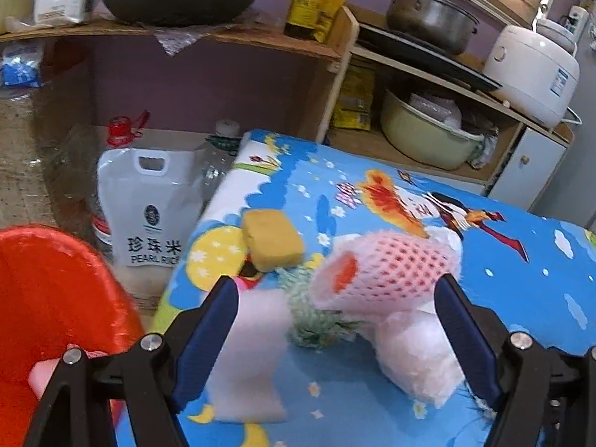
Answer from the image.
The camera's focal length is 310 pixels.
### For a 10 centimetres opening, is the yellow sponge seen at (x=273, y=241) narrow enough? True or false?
True

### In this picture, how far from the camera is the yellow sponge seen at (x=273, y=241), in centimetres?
Around 28.6 centimetres

